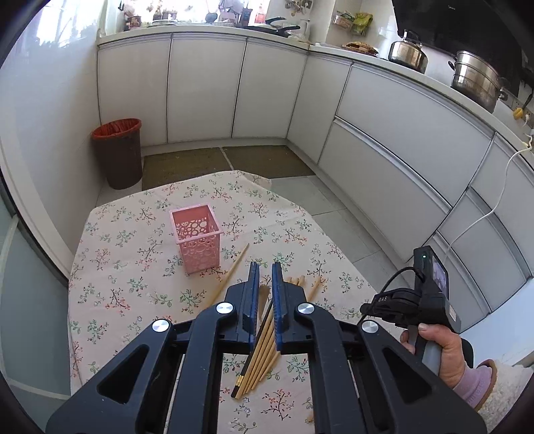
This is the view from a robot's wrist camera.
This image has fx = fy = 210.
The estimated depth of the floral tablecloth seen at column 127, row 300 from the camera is 283 mm.
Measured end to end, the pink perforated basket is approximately 115 mm.
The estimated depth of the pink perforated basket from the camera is 297 mm.
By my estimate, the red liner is 757 mm from the camera.
